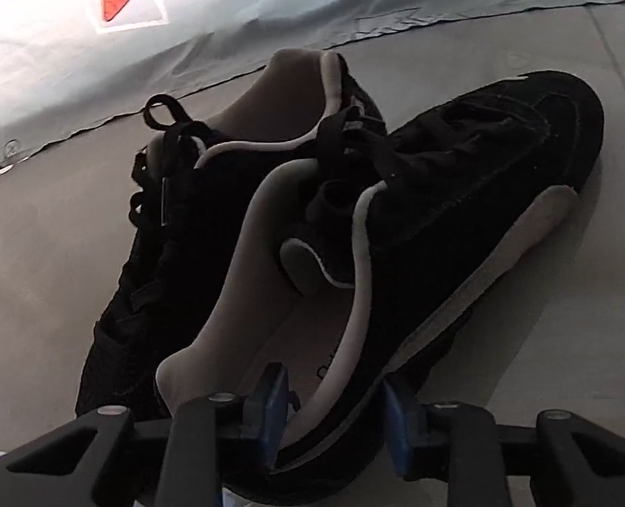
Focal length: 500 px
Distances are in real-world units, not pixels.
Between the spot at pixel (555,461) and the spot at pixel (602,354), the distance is 13.8cm.
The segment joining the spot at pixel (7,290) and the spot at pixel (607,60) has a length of 49.7cm.
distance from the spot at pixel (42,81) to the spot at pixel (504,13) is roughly 47.4cm
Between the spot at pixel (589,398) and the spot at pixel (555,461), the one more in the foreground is the spot at pixel (555,461).
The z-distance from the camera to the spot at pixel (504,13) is 32.1cm.
